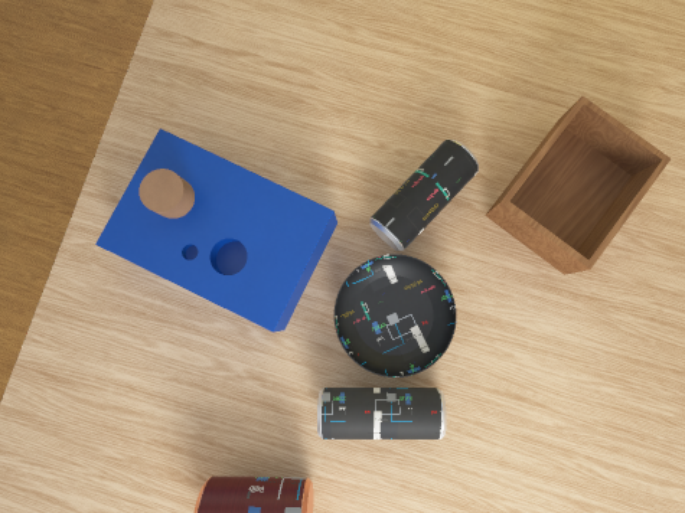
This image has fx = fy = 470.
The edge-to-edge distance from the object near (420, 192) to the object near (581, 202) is 3.8 cm.
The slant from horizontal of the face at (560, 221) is 0°.
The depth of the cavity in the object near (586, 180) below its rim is 5.8 cm.
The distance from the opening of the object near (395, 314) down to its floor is 2.7 cm.
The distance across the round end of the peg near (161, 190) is 4.4 cm.
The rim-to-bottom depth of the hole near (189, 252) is 1.0 cm.
